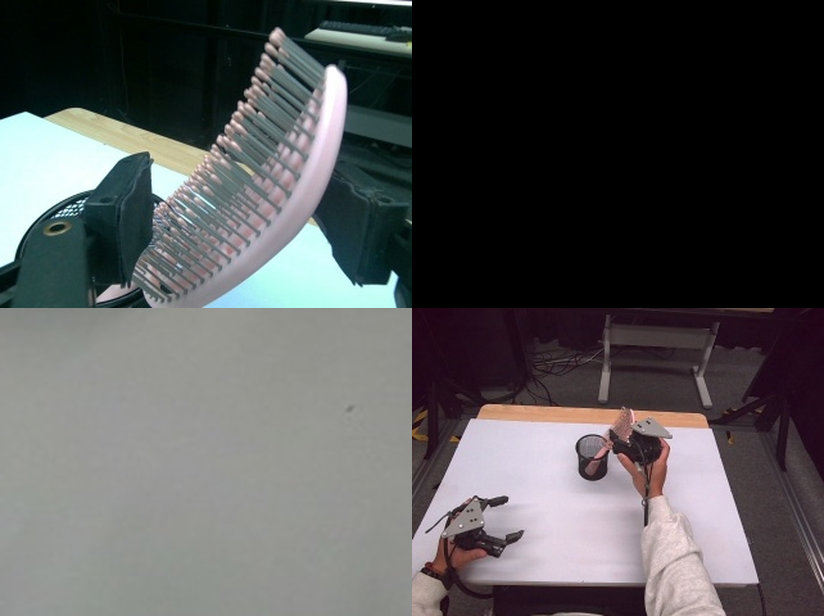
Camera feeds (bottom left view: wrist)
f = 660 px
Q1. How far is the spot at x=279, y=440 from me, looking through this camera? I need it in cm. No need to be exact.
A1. Close to 21 cm.

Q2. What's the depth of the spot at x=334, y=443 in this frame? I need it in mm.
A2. I'd say 204 mm.

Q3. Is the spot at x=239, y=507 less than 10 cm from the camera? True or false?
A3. false

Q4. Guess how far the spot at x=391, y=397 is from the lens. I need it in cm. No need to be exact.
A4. Looks like 22 cm.

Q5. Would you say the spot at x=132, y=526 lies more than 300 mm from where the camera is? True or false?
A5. false

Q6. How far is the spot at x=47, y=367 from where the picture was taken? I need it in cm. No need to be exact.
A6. It's roughly 24 cm from the lens.

